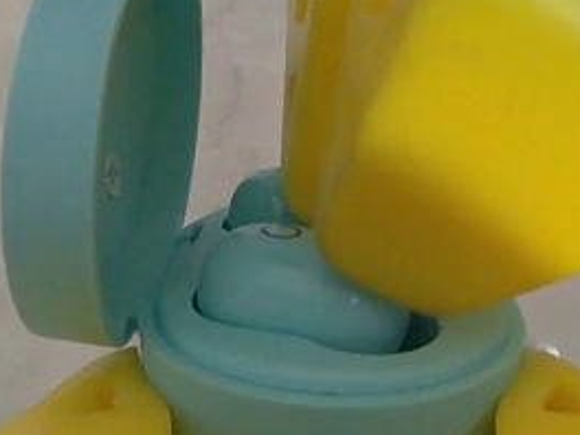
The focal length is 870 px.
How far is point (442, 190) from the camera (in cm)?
6.5
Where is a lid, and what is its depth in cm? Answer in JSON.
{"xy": [106, 82], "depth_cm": 6.8}
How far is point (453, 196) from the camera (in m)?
0.065
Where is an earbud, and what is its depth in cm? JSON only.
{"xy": [266, 275], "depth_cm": 8.2}
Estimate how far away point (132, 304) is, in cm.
8.3
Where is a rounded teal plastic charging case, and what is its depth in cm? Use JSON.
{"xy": [330, 407], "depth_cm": 7.0}
